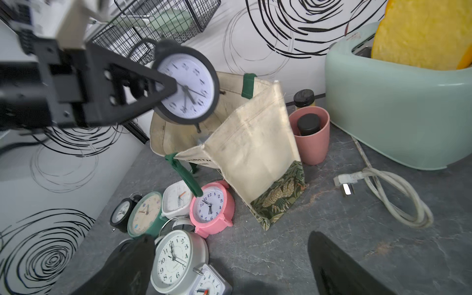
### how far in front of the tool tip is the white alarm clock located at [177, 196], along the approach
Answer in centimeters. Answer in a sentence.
The gripper's remaining advance to be level with the white alarm clock located at [177, 196] is 29.0 centimeters.

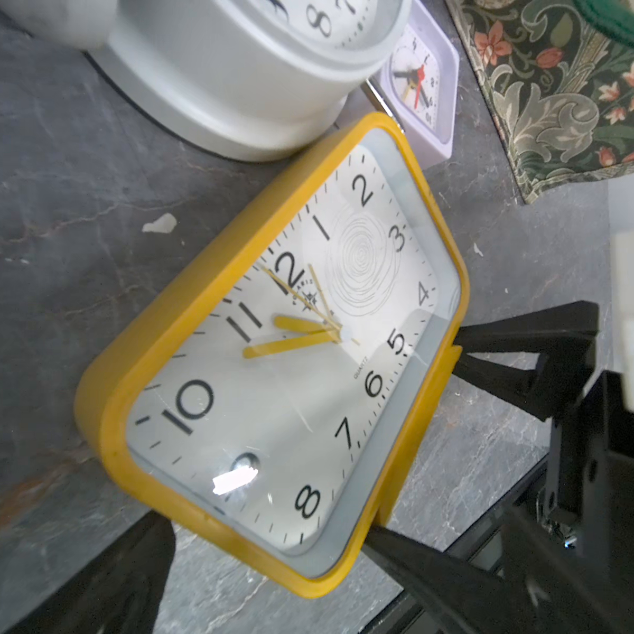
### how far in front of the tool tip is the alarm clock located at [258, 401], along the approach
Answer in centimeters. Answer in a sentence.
The gripper's remaining advance to be level with the alarm clock located at [258, 401] is 2.6 centimeters.

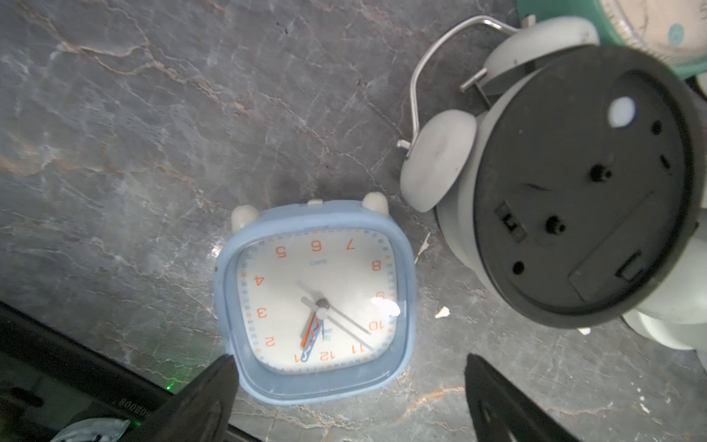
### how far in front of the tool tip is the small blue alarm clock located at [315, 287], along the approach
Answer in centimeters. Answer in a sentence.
The gripper's remaining advance to be level with the small blue alarm clock located at [315, 287] is 2.7 centimeters.

